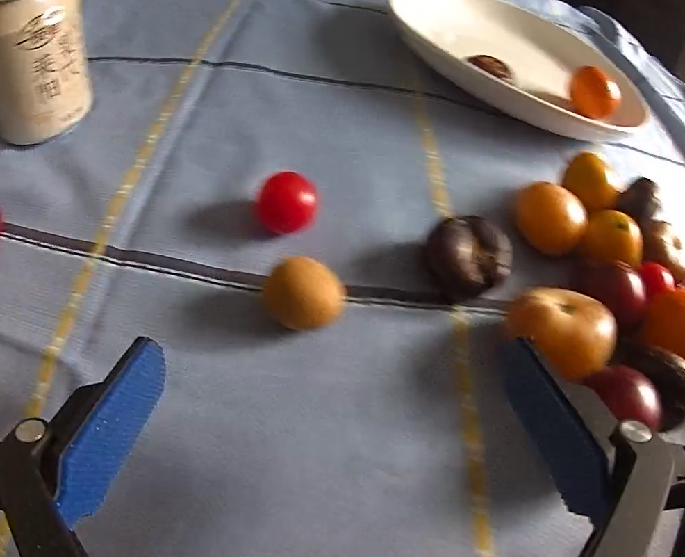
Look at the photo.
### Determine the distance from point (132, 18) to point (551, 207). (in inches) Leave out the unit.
13.9

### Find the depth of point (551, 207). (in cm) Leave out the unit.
19.5

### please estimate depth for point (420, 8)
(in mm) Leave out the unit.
340

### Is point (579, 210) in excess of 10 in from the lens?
no

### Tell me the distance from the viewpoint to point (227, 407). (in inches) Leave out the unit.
5.5

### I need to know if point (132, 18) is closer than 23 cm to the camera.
no

